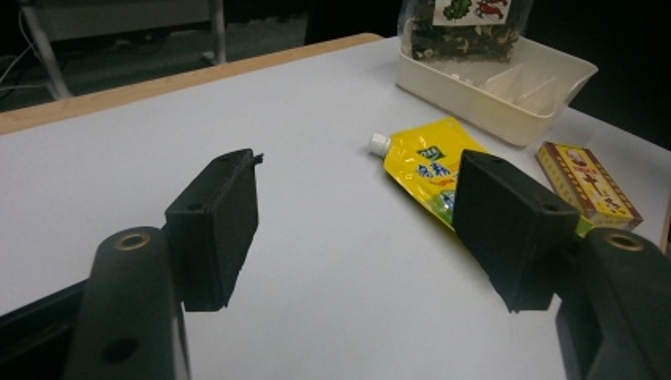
If I'm looking through this camera, how far away is the spot at pixel x=227, y=197? Tell me briefly. 8 centimeters or so.
What's the distance from my viewpoint to the spot at pixel x=220, y=54? Answer in a sentence. I'd estimate 184 centimeters.
Judging by depth only, is the spot at pixel x=480, y=228 nearer to the viewer than the spot at pixel x=103, y=57? yes
Of the spot at pixel x=529, y=214 and the spot at pixel x=174, y=18, is the latter farther from the camera? yes
Estimate the distance that separates the spot at pixel x=529, y=214 and the spot at pixel x=480, y=228. Tell me briefly. Just about 2 centimeters.
